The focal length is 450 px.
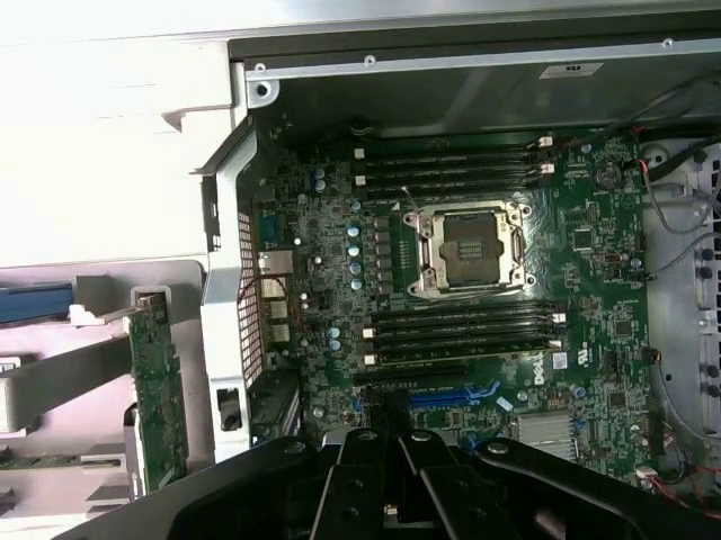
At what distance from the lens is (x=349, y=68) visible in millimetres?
199

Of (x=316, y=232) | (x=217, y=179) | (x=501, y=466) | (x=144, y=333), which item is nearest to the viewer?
(x=501, y=466)

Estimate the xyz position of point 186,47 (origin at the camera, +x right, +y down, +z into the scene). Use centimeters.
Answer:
(-7.7, -10.2, 19.6)

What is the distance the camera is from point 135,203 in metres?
0.368

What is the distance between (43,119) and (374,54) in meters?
0.318

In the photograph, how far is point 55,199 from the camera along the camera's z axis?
368 millimetres

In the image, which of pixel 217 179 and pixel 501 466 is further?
pixel 217 179

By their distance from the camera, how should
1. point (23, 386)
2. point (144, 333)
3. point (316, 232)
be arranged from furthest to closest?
point (316, 232) > point (144, 333) > point (23, 386)

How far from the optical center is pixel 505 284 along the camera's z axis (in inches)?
13.79

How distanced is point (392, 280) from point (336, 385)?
0.095 metres

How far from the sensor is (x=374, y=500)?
80mm

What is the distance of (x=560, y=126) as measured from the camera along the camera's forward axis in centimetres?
34.1

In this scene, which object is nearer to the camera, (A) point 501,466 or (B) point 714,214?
(A) point 501,466

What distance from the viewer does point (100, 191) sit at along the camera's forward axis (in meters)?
0.367

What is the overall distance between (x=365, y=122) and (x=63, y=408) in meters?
0.337

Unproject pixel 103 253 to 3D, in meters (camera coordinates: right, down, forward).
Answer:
(-0.215, -0.018, 0.369)

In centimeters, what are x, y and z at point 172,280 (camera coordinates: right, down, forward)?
(-15.4, 0.4, 36.5)

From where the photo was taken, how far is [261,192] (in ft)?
1.051

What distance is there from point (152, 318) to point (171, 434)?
0.300 ft

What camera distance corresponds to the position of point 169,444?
1.067 feet

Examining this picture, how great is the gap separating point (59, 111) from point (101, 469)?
0.293 metres

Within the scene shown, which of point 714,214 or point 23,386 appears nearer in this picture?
point 23,386

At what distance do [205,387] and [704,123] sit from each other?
45.3 cm
